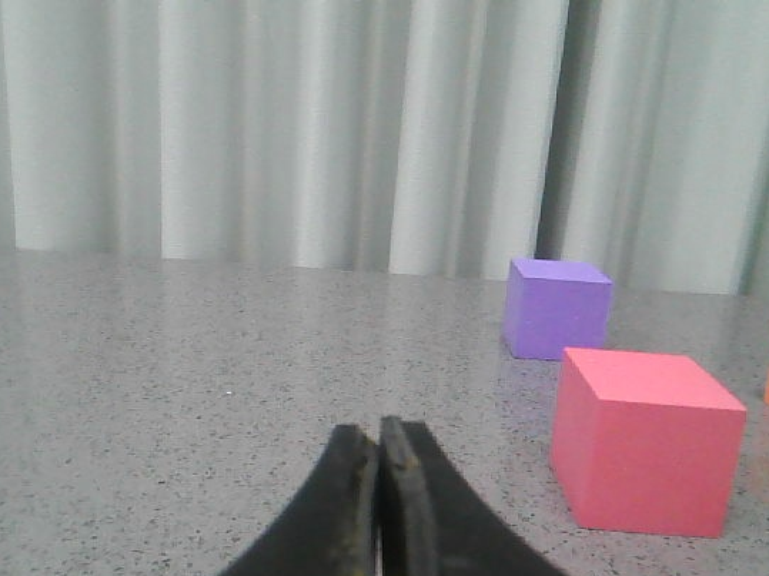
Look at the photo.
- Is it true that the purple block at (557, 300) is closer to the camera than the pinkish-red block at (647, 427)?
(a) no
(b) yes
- a
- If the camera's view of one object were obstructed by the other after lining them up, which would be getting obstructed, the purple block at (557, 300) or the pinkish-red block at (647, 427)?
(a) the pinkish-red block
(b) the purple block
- b
